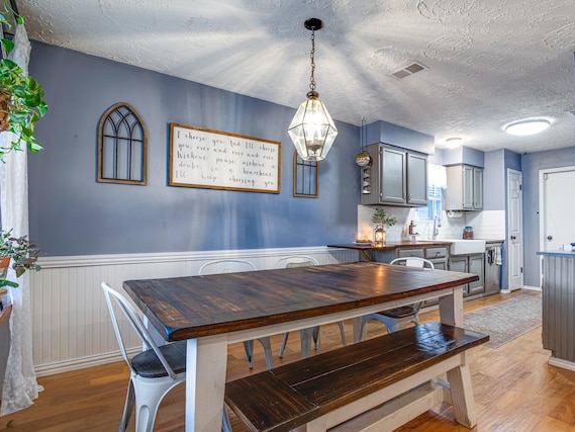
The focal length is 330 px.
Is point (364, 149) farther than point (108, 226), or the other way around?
point (364, 149)

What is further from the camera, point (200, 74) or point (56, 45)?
point (200, 74)

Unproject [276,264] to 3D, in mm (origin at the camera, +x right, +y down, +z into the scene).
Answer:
(-117, 524, 3577)

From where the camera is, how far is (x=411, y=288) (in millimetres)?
1708

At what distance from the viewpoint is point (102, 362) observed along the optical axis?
2.67 m

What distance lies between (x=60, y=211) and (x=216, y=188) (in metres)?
1.26

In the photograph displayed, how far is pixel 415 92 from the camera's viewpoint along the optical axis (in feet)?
10.9

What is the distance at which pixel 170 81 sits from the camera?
3037 mm

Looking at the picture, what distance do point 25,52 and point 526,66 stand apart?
3.79 m

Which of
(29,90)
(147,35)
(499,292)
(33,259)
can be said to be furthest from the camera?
(499,292)

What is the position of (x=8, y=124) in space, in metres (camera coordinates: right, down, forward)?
(-0.92, -0.30, 1.12)

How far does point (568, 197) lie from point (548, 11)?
4390mm

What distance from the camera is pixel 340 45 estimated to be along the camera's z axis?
2.46m

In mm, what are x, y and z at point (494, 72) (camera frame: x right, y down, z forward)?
(1839, -1273, 2878)

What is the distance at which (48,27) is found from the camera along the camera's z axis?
2.34m

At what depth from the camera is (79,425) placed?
1.85 metres

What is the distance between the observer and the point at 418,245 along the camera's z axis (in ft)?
13.4

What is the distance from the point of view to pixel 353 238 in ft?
14.2

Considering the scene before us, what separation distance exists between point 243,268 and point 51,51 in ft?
7.56

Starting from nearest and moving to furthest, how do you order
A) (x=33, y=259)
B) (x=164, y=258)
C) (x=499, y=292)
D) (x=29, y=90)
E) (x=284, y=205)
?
(x=29, y=90)
(x=33, y=259)
(x=164, y=258)
(x=284, y=205)
(x=499, y=292)

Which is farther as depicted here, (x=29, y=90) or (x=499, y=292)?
(x=499, y=292)

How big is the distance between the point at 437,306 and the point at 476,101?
2550 mm

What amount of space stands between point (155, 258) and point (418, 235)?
3928 mm
